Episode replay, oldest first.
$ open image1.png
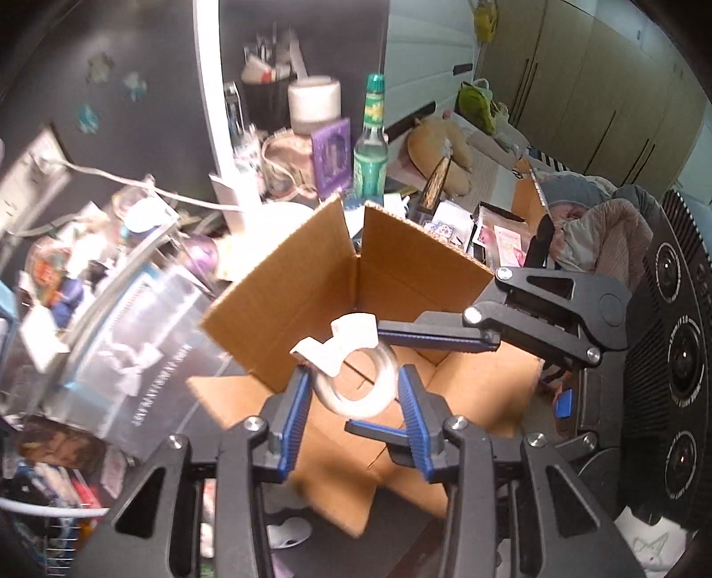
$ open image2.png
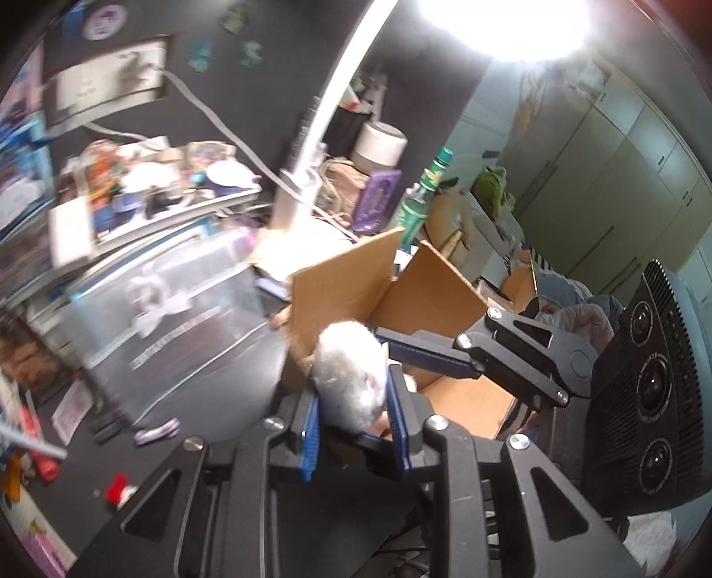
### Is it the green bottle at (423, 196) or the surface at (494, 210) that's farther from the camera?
surface at (494, 210)

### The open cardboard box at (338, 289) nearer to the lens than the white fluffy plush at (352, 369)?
no

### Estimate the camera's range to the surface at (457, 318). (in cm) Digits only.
28.5

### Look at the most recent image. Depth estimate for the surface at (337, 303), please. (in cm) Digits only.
26.6

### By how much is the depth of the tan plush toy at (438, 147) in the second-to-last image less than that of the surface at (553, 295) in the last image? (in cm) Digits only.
26.2

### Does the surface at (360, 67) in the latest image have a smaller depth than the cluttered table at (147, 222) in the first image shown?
no

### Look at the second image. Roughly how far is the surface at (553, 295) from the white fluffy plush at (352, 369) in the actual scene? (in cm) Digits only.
127.9

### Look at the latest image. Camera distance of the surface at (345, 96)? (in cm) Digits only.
41.3

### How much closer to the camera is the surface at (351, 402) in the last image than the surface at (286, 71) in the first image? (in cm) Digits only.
24.0

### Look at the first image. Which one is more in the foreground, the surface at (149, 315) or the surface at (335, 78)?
surface at (149, 315)

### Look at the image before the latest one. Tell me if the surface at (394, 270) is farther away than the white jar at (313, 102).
no

